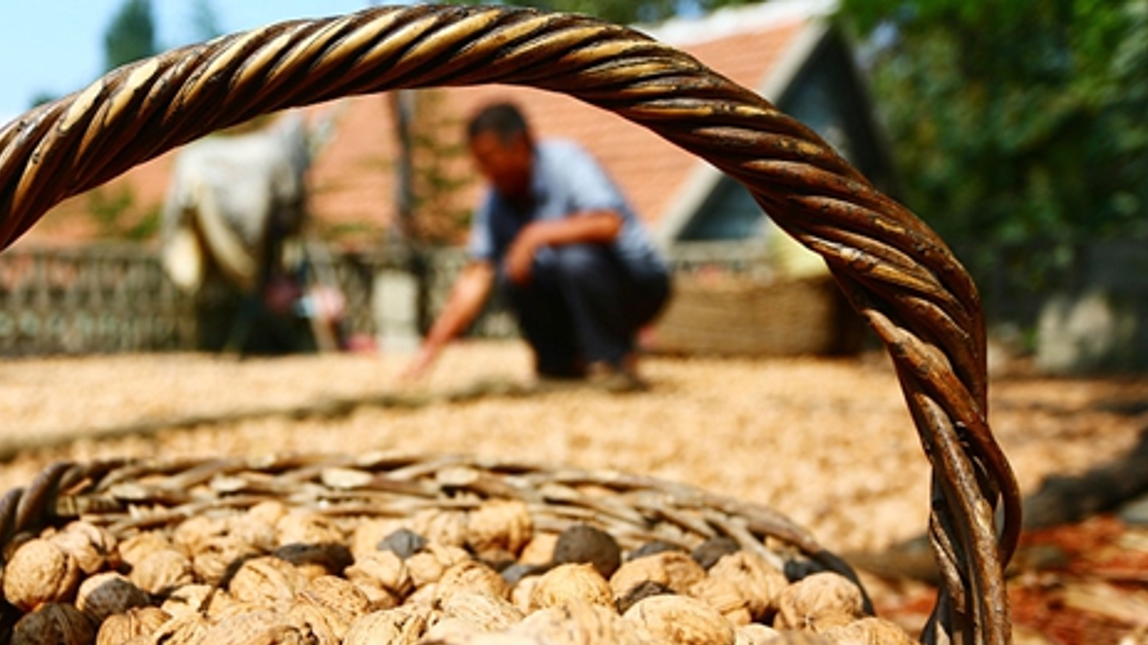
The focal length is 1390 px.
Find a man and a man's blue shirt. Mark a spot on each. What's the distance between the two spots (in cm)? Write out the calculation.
Man: pixel (554, 256), depth ≈ 440.9 cm
Man's blue shirt: pixel (559, 202), depth ≈ 443.4 cm
Offset across the image ≈ 17.9 cm
Depth offset = 443.4 - 440.9 = 2.5 cm
Distance = √(offset across the image² + depth offset²) = √(17.9² + 2.5²) = 18.1 cm
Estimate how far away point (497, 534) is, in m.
2.092
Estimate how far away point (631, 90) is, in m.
1.753
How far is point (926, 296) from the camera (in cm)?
172.8
